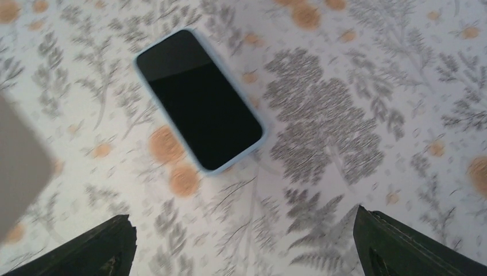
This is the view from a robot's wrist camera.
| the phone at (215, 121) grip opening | 8 centimeters. |
